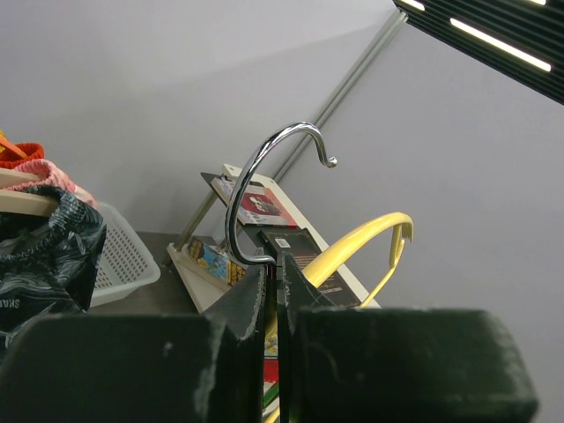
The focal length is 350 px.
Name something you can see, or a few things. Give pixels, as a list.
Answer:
- thin pale yellow plastic hanger (352, 244)

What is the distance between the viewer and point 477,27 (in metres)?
3.135

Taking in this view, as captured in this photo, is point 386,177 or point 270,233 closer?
point 270,233

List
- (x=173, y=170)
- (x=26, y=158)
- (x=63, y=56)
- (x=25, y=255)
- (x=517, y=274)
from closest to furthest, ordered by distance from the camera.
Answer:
(x=25, y=255)
(x=26, y=158)
(x=63, y=56)
(x=517, y=274)
(x=173, y=170)

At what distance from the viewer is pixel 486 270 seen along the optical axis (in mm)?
810

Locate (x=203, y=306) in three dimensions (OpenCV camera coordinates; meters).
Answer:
(-0.198, 0.230, 0.856)

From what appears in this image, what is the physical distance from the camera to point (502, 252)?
31.31 inches

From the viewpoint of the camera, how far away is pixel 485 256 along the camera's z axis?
2.677 ft

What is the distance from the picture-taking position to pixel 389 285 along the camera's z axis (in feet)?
3.096

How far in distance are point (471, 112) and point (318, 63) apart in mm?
425

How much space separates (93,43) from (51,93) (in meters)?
0.126

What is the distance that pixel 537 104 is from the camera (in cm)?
78.0

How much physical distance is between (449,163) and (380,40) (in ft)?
1.382

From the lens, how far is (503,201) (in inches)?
31.68

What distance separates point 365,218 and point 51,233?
85.4 centimetres

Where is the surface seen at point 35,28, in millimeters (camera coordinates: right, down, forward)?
(-413, -308, 571)

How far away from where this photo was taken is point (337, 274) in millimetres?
715

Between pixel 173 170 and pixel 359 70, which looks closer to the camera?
pixel 173 170
